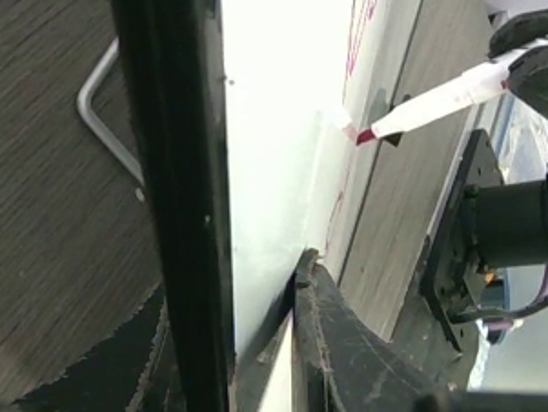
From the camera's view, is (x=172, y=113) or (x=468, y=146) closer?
(x=172, y=113)

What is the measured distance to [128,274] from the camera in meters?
0.263

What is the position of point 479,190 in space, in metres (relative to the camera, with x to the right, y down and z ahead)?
(0.156, -0.012, 0.546)

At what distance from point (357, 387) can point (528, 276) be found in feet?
1.955

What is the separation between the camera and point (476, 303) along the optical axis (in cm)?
53.6

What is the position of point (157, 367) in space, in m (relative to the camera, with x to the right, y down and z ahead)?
(-0.015, 0.020, 0.089)

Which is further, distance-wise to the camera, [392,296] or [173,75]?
[392,296]

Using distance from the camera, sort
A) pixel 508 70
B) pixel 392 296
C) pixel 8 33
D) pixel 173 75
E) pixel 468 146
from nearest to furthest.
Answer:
1. pixel 173 75
2. pixel 508 70
3. pixel 8 33
4. pixel 392 296
5. pixel 468 146

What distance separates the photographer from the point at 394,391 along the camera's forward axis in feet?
0.267

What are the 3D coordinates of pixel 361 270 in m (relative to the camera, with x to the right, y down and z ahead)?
(0.050, 0.037, 0.411)

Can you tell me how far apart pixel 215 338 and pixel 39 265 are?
0.546 ft

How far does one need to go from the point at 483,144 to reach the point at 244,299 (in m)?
0.544

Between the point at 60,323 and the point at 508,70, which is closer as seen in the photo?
the point at 508,70

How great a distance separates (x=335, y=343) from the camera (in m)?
0.098

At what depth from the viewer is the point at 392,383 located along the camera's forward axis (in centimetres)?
8.4

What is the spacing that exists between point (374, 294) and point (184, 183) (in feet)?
1.209

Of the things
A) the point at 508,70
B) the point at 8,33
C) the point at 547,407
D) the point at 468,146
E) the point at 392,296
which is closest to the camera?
the point at 547,407

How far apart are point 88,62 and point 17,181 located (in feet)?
0.186

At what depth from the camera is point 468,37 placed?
2.120 feet

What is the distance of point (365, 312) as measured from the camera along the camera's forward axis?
409 millimetres

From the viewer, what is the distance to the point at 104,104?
0.862 ft

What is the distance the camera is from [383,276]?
0.433m

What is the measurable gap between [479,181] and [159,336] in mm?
514
